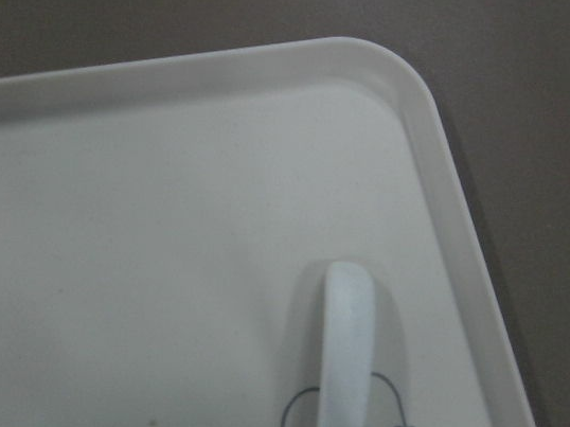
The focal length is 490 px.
Is the gap between the camera and point column 393, row 143 smaller than 4 in? (Y/N)
N.

How far would I have to move to get from point column 30, row 108 to point column 393, row 143 in a straight line? Roughly is fine.
Roughly 5 in.

What's the z-distance of point column 426, row 61 from the camera? Roughly is fine.
Roughly 8 in.

For this image, determine the depth of point column 283, row 91. Roughly is fine.
Roughly 8 in.

Depth of point column 70, row 234 from the viewer? Roughly is fine.
Roughly 7 in.

distance from camera to point column 30, row 108? Roughly is fine.
Roughly 7 in.

